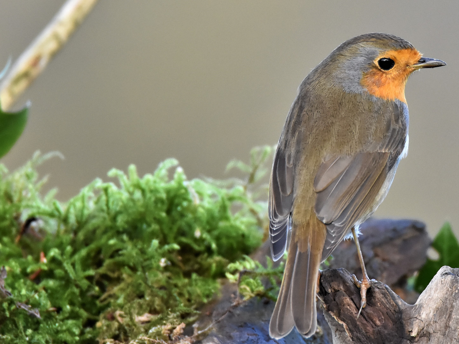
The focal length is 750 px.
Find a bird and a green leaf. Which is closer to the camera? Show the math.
Bird: at (337, 164), depth ≈ 28.6 cm
Green leaf: at (444, 258), depth ≈ 34.5 cm
Depths: 28.6 < 34.5
Closer: bird
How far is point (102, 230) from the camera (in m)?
0.33
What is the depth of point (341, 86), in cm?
30.7
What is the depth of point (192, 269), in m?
0.32
